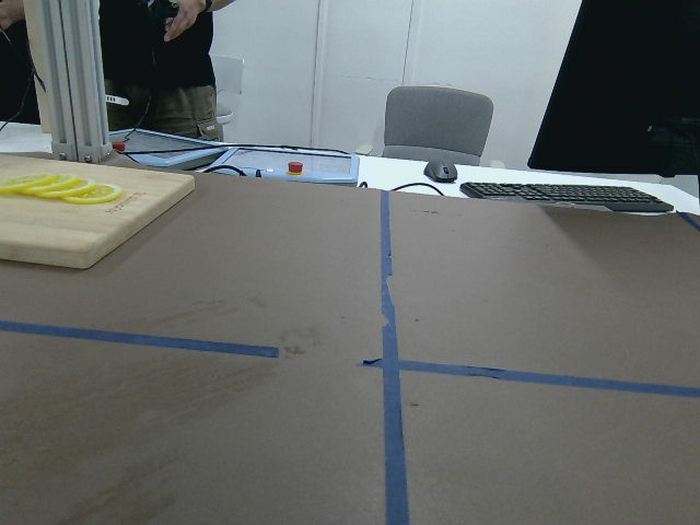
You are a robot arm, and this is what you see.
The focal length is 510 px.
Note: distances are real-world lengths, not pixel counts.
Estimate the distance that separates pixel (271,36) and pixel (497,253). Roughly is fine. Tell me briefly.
Straight-line distance, pixel (271,36) to pixel (497,253): 219 centimetres.
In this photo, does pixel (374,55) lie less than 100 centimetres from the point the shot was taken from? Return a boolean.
false
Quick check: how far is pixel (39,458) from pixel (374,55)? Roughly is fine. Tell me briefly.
Straight-line distance, pixel (39,458) to pixel (374,55): 243 centimetres.
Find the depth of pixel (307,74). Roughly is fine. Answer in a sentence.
Pixel (307,74) appears at a camera distance of 244 centimetres.
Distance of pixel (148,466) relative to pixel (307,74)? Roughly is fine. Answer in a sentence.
Pixel (148,466) lies at a distance from pixel (307,74) of about 242 centimetres.
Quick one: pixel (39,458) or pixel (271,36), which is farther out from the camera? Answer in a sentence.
Between pixel (271,36) and pixel (39,458), the one lying at greater depth is pixel (271,36).
